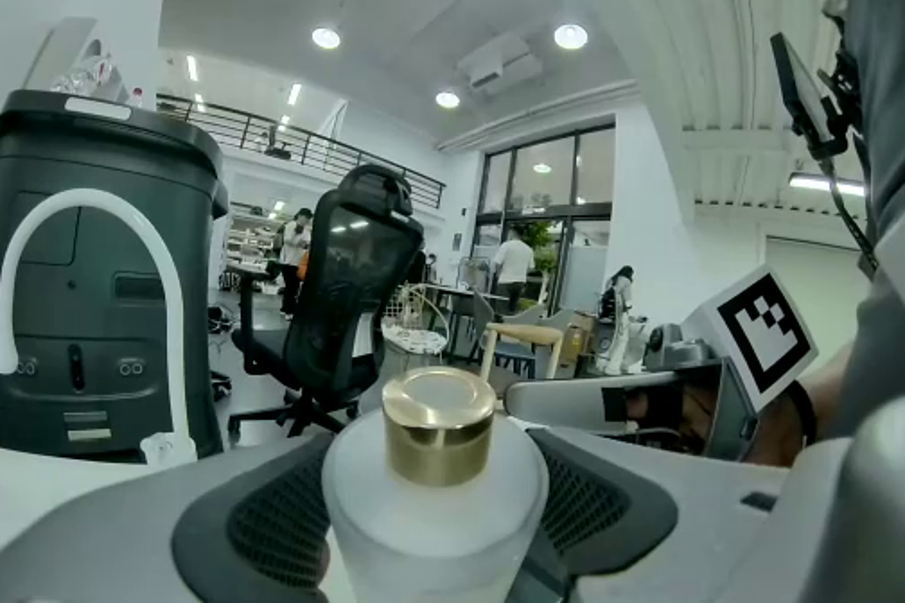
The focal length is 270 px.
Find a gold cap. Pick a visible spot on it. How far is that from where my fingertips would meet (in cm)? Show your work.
Where the fingertips would meet: at (455, 429), depth ≈ 11.0 cm
Gold cap: at (440, 410), depth ≈ 6.3 cm
Ahead = object depth − fingertip depth = 6.3 − 11.0 = -4.7 cm
Right of the fingertips ≈ -0.7 cm
Down from the fingertips ≈ -2.8 cm
Straight-line distance = √(ahead² + right² + down²) = √((-4.7)² + (-0.7)² + (-2.8)²) = 5.5 cm
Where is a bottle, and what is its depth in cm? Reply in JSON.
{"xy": [435, 489], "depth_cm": 6.2}
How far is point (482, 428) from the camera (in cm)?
6.2
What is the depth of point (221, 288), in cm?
402.1
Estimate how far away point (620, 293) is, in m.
3.178
